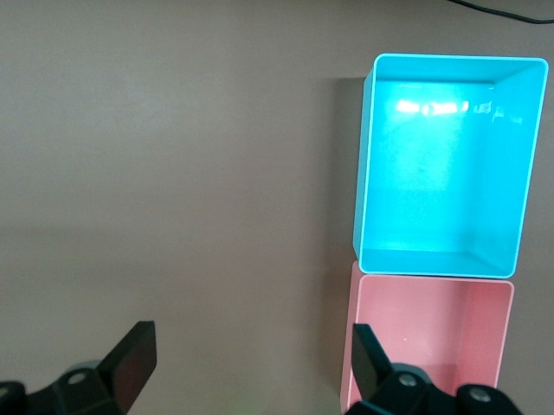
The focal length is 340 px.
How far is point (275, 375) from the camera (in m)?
0.658
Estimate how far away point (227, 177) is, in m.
0.594
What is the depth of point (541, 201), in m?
0.589
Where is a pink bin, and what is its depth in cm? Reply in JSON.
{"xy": [443, 326], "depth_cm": 63.1}
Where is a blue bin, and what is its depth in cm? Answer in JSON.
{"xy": [451, 121], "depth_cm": 57.3}
